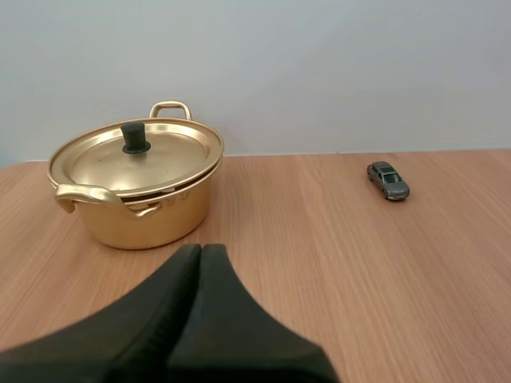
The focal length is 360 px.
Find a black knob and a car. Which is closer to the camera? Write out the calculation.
Black knob: at (134, 131), depth: about 34.3 cm
Car: at (385, 178), depth: about 40.9 cm
Comparison: 34.3 < 40.9
Closer to the camera: black knob
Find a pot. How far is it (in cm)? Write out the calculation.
Pixel: (136, 176)
Edges: (68, 212), (223, 148)
Span in pixels = sqrt((223 - 68)^2 + (212 - 148)^2) = 168 px
Actual span: about 15.2 cm
Depth = focal length * actual span / span in pixels = 360 * 15.2 / 168 = 32.6 cm
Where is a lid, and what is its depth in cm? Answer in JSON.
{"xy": [155, 154], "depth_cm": 34.8}
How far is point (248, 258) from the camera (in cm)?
32.8
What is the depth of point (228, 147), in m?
0.504
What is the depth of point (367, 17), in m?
0.417
